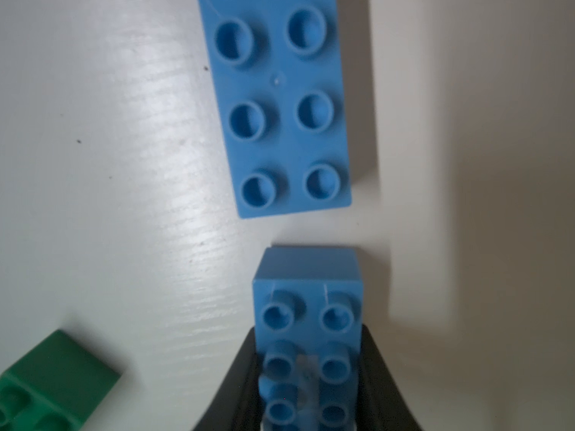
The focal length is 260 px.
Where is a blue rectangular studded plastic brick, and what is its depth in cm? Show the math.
Position in the image: (307, 283)
Edges: (256, 338), (360, 338)
Span in pixels = 360 - 256 = 104 px
Real span ≈ 3.1 cm
Depth = focal length * real span / span in pixels = 260 * 3.1 / 104 = 7.8 cm
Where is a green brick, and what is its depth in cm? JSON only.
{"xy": [47, 393], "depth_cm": 9.0}
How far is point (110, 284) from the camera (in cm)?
9.9
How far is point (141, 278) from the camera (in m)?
0.098
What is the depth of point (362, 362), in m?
0.077
